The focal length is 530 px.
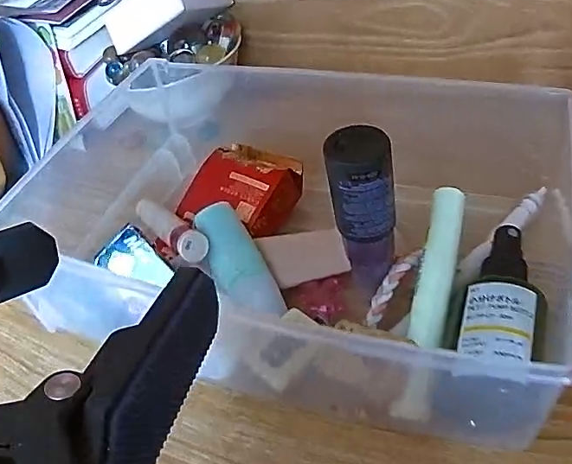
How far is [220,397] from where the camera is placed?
0.790 feet

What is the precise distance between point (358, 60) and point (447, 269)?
224 mm

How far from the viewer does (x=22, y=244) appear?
13.8cm

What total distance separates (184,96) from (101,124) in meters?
0.063

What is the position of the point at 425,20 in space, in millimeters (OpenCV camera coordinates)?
(97, -150, 348)

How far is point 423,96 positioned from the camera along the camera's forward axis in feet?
0.866

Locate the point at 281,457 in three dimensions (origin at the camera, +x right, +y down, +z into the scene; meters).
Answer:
(-0.005, 0.096, 0.214)

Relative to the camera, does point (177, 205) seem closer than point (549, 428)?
No

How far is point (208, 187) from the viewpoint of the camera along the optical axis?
1.008 feet

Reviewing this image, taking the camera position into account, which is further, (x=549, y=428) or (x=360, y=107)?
(x=360, y=107)

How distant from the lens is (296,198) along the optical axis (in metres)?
0.310

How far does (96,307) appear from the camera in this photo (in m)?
0.228

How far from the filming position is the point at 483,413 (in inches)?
6.76

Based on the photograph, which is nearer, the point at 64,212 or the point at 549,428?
the point at 549,428

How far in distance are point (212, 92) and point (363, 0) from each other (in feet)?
0.440

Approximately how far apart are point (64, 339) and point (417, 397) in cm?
19.8

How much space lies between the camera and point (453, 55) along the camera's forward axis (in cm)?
35.8
